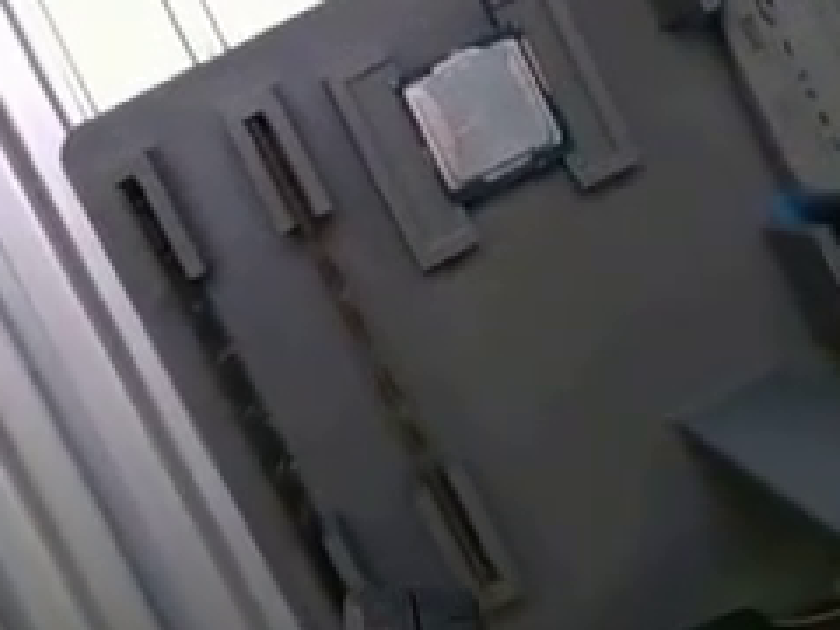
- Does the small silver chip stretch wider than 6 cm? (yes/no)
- no
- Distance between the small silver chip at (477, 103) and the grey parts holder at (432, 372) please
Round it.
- approximately 7 cm
